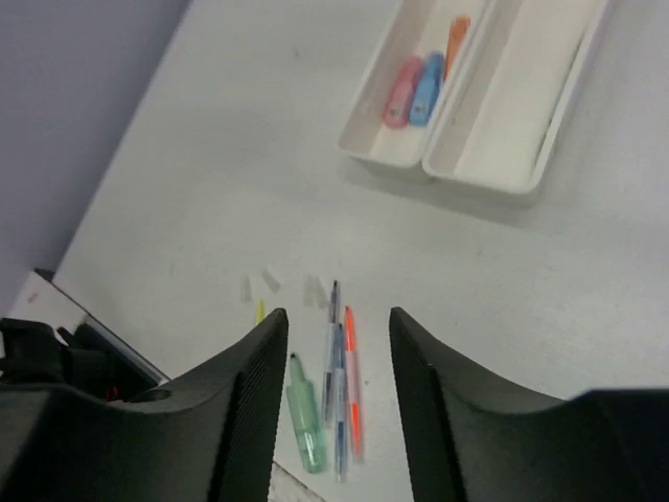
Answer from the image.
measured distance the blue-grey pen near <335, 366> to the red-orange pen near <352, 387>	1.1 inches
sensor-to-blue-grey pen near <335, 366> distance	16.0 inches
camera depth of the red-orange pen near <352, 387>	15.4 inches
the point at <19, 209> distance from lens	25.6 inches
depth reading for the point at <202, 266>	20.9 inches
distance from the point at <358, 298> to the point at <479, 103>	9.0 inches
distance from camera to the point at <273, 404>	4.9 inches
